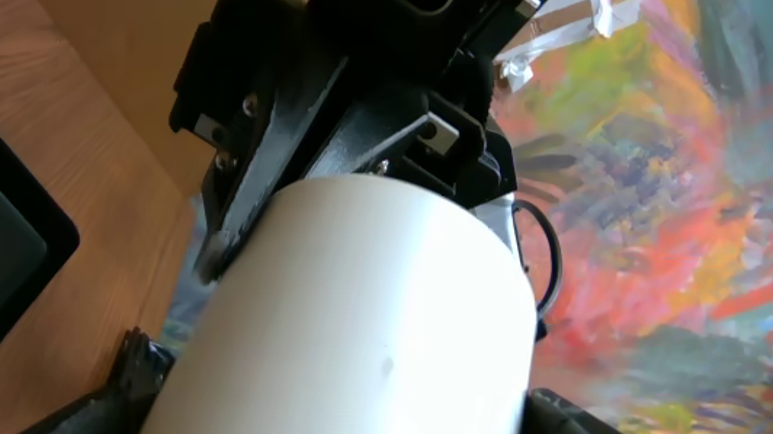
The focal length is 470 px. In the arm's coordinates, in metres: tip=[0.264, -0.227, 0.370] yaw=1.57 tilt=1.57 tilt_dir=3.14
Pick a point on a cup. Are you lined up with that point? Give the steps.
Cup: at (355, 354)
Going straight down, the gripper lands at: (322, 404)
Offset right in the image ≈ -0.022 m (measured in the arm's xy plane; from this camera angle, the point appears right of the landing spot)
Offset up in the image ≈ -0.017 m (measured in the arm's xy plane; from this camera angle, the point appears above the landing spot)
Image right, in the arm's axes = (cos(yaw), sin(yaw)) = (cos(1.57), sin(1.57)) = (0.001, 1.000)
Image up, in the arm's axes = (-sin(yaw), cos(yaw)) = (-1.000, 0.001)
Move = offset right × image right + offset up × image up = -0.022 × (0.001, 1.000) + (-0.017) × (-1.000, 0.001) = (0.017, -0.022) m
Goal = tip + move = (0.264, -0.227) + (0.017, -0.022) = (0.281, -0.249) m
Length of the move = √(0.017² + (-0.022)²) = 0.028 m
Lined up (within 0.02 m)? 0.028 ≥ 0.02, so no
